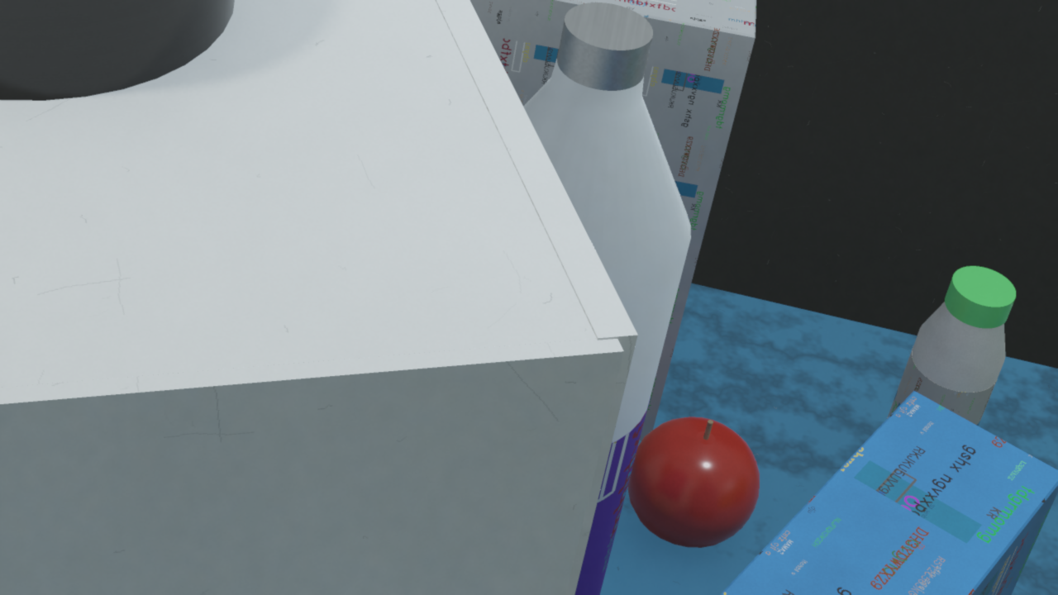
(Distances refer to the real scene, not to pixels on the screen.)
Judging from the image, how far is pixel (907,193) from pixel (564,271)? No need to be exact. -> Approx. 103 cm.
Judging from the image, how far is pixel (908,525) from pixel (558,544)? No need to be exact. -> Approx. 31 cm.
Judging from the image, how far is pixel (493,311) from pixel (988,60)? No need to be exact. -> Approx. 100 cm.
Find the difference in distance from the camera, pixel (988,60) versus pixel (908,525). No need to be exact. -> Approx. 63 cm.
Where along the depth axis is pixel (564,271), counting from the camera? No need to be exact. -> Approx. 36 cm.
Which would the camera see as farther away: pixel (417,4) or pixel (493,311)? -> Pixel (417,4).
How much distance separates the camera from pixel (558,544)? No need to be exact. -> Approx. 37 cm.
